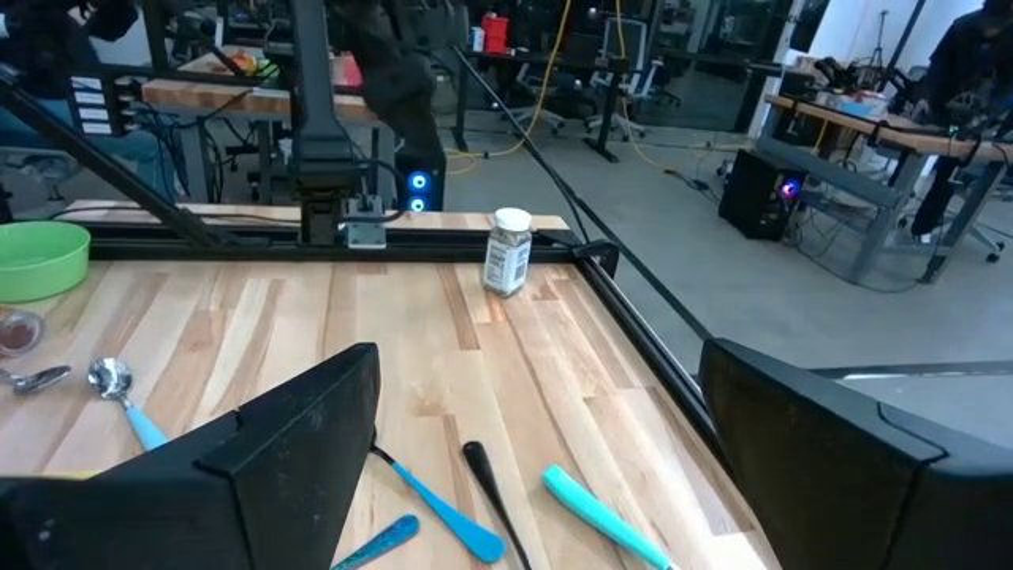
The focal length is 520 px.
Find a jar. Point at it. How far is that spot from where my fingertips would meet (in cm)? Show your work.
Where the fingertips would meet: at (554, 370), depth ≈ 10.9 cm
Jar: at (508, 249), depth ≈ 64.0 cm
Ahead = object depth - fingertip depth = 64.0 - 10.9 = 53.1 cm
Right of the fingertips ≈ -0.4 cm
Down from the fingertips ≈ -5.9 cm
Total distance = √(ahead² + right² + down²) = √(53.1² + (-0.4)² + (-5.9)²) = 53.4 cm
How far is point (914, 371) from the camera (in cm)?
225.4
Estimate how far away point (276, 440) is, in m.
0.068
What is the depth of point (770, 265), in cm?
310.4
